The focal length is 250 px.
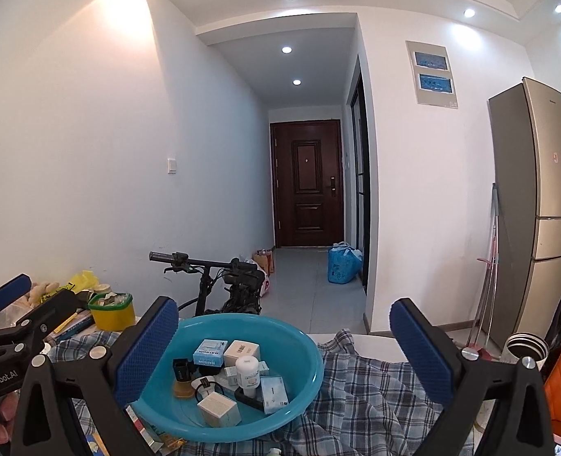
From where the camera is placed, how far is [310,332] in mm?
1843

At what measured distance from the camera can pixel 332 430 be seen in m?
0.291

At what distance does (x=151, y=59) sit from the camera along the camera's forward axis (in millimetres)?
1071

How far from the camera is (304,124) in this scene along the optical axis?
158.43 inches

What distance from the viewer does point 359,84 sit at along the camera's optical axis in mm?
2184

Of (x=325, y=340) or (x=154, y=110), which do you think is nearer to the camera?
(x=325, y=340)

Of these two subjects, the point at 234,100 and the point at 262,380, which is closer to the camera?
the point at 262,380

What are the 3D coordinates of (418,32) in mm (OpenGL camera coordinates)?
(982, 1398, -1181)

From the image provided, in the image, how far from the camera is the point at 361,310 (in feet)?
6.901

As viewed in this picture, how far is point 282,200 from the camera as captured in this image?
4338 mm

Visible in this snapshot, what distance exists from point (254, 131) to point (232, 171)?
42.74 inches

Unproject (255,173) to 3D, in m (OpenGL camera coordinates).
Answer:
(-0.330, 0.726, -3.293)

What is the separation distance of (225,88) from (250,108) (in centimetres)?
84.1

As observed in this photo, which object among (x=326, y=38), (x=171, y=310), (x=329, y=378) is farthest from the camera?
(x=326, y=38)

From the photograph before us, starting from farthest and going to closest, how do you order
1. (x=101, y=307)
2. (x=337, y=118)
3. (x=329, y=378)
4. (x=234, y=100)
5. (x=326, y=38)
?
(x=337, y=118)
(x=234, y=100)
(x=326, y=38)
(x=101, y=307)
(x=329, y=378)

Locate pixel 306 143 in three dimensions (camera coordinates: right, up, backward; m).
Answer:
(0.431, 1.419, -4.081)

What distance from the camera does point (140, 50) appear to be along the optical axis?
955mm

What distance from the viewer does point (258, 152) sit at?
11.157 ft

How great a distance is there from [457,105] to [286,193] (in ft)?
10.664

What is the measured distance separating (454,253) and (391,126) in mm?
958

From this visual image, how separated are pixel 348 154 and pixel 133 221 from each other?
3.183 m

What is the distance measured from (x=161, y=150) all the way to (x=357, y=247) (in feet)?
8.527

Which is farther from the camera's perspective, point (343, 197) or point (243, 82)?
point (343, 197)
